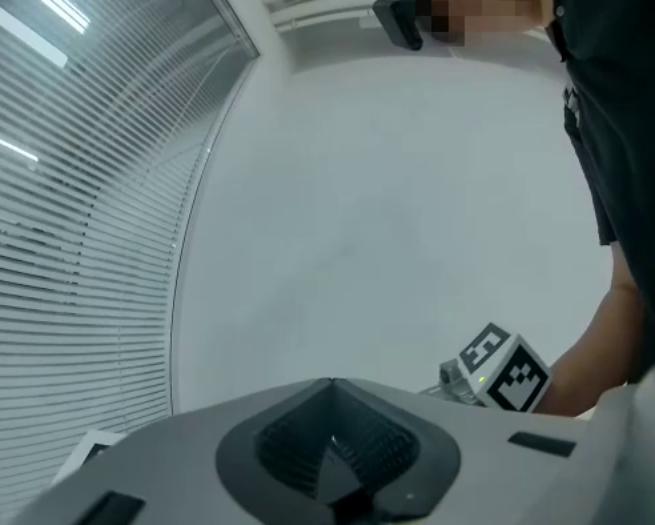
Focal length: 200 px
real distance the surface at <457, 183> to the plain wall at <377, 205> ... 9 inches
the plain wall at <377, 205> depth ... 21 inches
the surface at <241, 139> distance to camera ... 28 inches
sensor-to-surface at <344, 220> distance ... 22 inches
